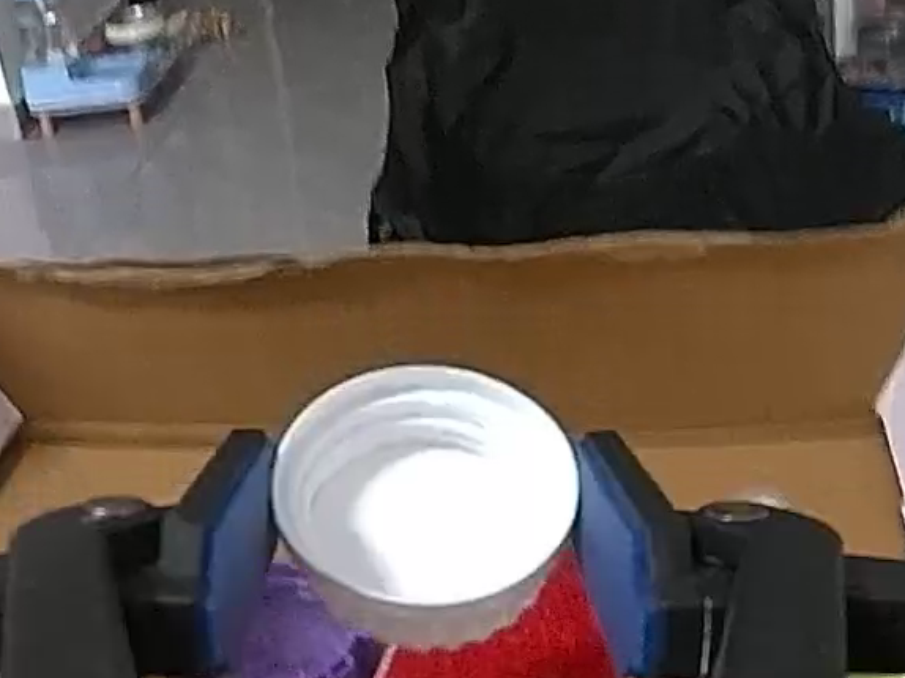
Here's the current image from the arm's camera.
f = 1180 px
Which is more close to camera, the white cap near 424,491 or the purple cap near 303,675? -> white cap
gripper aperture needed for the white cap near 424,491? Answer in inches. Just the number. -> 1.3
